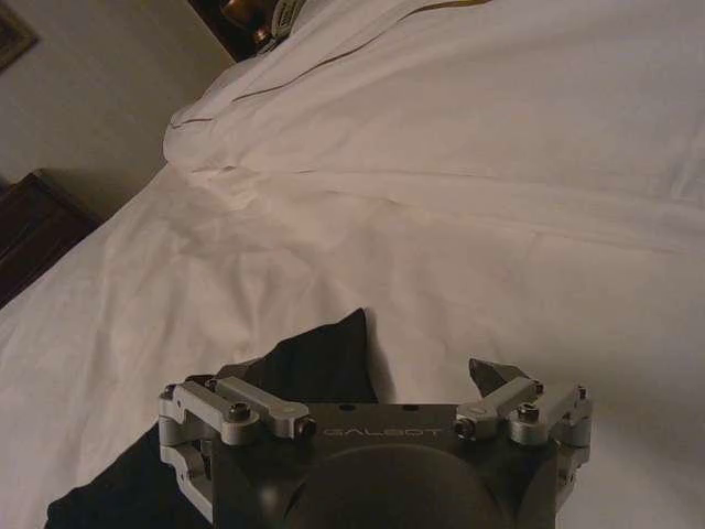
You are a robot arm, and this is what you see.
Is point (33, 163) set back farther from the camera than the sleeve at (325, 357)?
Yes
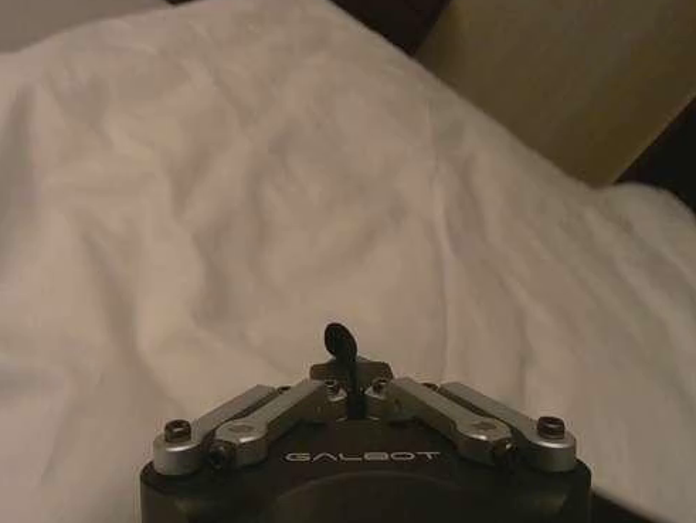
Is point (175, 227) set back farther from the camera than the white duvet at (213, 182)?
No
